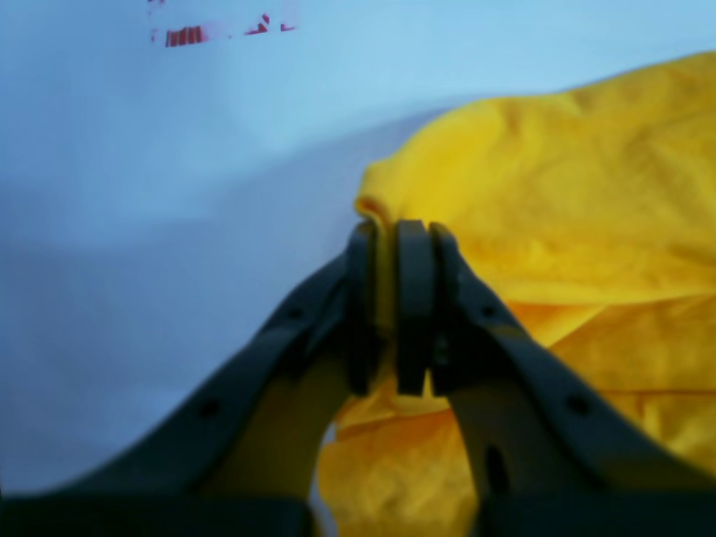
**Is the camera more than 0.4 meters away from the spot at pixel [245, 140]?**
No.

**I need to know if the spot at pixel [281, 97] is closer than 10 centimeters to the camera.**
No.

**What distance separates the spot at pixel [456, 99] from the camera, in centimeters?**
~17.7 centimeters.

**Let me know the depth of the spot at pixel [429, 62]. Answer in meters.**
~0.182 meters.

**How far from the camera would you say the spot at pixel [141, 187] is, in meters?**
~0.247 meters.

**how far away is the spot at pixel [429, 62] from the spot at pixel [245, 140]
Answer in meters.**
~0.103 meters.

